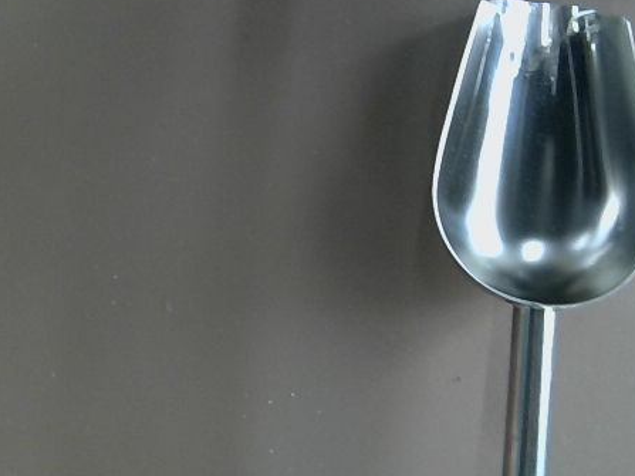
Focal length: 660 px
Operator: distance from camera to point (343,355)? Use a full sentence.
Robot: Relative to the camera, point (343,355) sits at a depth of 317 mm.
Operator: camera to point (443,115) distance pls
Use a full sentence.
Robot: From the viewpoint of this photo, point (443,115) is 313 mm away.
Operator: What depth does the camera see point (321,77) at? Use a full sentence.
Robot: Looking through the camera, point (321,77) is about 314 mm away.
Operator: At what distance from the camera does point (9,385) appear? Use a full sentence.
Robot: The camera is separated from point (9,385) by 320 mm.
